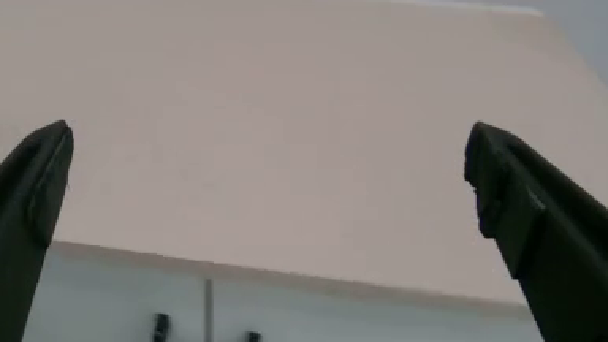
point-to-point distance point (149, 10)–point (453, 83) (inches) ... 14.7
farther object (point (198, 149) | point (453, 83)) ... point (453, 83)
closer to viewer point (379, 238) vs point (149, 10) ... point (379, 238)
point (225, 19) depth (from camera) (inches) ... 24.6
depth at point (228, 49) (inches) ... 22.6
